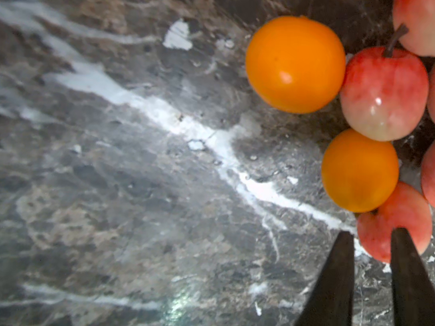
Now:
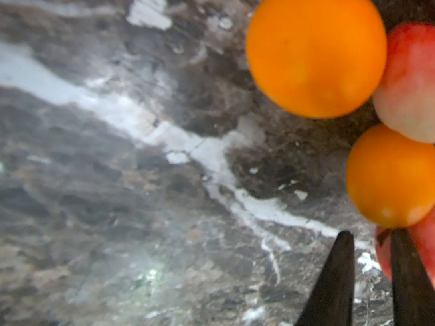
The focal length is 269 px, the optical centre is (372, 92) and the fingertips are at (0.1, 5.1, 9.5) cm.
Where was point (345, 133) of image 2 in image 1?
[325, 128]
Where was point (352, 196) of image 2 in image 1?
[325, 183]
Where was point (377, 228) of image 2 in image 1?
[354, 212]
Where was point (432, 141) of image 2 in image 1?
[386, 139]
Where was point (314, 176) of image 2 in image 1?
[303, 164]
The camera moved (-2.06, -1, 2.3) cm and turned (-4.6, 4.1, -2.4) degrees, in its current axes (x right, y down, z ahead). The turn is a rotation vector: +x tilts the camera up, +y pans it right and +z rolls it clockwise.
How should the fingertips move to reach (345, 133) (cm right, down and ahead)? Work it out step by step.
In image 1: (325, 128)
Lens distortion: small
Without the rotation = (325, 128) rotated by (4.6, -4.1, 2.4) degrees = (304, 104)
Shift in x = 304 - 345 = -41 px
Pixels from centre = 304 - 372 = -68 px
Depth = (focal length * move right - pixels from centre * move ahead) / shift = (269 * (-2.06) - (-68) * 2.3) / (-41) = (-554.14 - (-156.4)) / (-41) = -397.74 / (-41) = 9.7 cm
Right of the camera = (x - centre x) * depth / focal length = (345 - 372) * 9.7 / 269 = -1.0 cm
Down from the camera = (y - centre y) * depth / focal length = (133 - 92) * 9.7 / 269 = 1.5 cm
From the fingertips = (right, down, depth) - fingertips = (-1.0, 1.5, 9.7) - (0.1, 5.1, 9.5) = (-1.1, -3.6, 0.2) cm
Between the fingers? no
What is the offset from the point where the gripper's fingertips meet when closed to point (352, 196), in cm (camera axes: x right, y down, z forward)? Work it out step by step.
In image 1: (325, 183)
Lens distortion: small
Without the rotation = (325, 183) rotated by (4.6, -4.1, 2.4) degrees = (303, 158)
Shift in x = 303 - 352 = -49 px
Pixels from centre = 303 - 372 = -69 px
Depth = (focal length * move right - pixels from centre * move ahead) / shift = (269 * (-2.06) - (-69) * 2.3) / (-49) = (-554.14 - (-158.7)) / (-49) = -395.44 / (-49) = 8.1 cm
Right of the camera ~ -0.6 cm
Down from the camera ~ 2.9 cm
From the fingertips = (right, down, depth) - fingertips = (-0.6, 2.9, 8.1) - (0.1, 5.1, 9.5) = (-0.7, -2.2, -1.4) cm
Between the fingers? no
